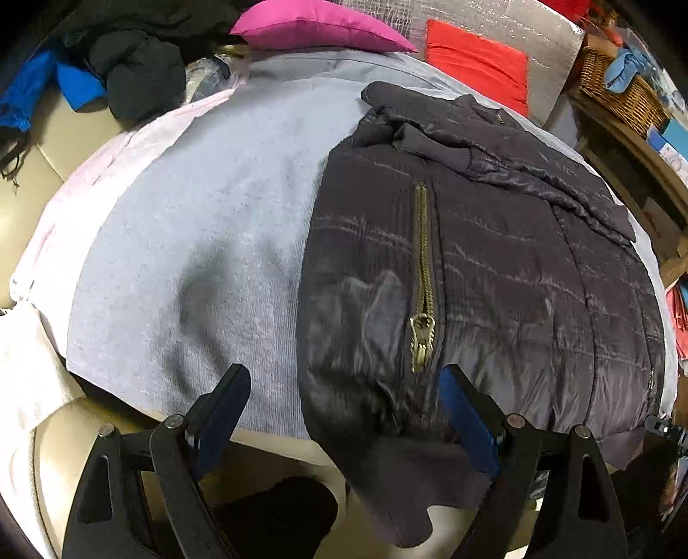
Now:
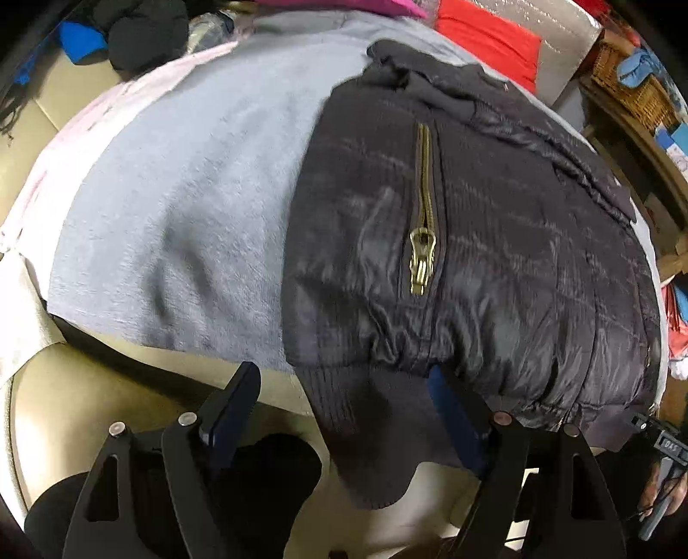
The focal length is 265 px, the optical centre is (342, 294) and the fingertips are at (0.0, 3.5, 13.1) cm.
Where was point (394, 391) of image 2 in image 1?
[402, 451]
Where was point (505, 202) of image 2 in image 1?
[502, 264]
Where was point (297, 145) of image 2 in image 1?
[299, 221]
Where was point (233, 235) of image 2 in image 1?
[245, 318]
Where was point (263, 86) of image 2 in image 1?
[261, 144]
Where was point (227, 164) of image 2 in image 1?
[233, 242]
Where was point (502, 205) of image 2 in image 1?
[498, 269]
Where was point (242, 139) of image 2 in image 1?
[244, 212]
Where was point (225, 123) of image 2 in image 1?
[225, 193]
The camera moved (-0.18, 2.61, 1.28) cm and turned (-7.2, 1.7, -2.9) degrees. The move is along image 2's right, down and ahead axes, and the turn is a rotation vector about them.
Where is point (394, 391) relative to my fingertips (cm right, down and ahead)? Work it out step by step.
Same point in image 1: (402, 451)
Lens distortion: too large to triangulate
Estimated depth ≈ 12.0 cm
Right of the camera ≈ 2.5 cm
Down from the camera ≈ 4.7 cm
From the fingertips = (right, down, depth) - fingertips = (2.5, 4.7, 12.0) - (0.0, 3.5, 13.1) = (2.5, 1.2, -1.1) cm
Would closing now pinch that exact spot? maybe
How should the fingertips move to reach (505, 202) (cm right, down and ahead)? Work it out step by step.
Same point in image 1: (502, 264)
Lens distortion: too large to triangulate
Estimated depth ≈ 14.3 cm
Right of the camera ≈ 10.8 cm
Down from the camera ≈ -6.1 cm
From the fingertips = (right, down, depth) - fingertips = (10.8, -6.1, 14.3) - (0.0, 3.5, 13.1) = (10.8, -9.6, 1.2) cm
Would closing now pinch that exact spot? no
